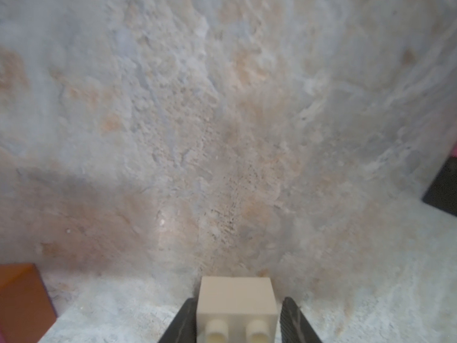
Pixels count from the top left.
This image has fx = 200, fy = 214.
> Which direction, up or down in its own view, must the hand go to point right at the cream brick located at (236, 297)?
up
> Looking at this photo, what's the depth of the cream brick located at (236, 297)? Roughly is fine. Spell it out.
eight centimetres
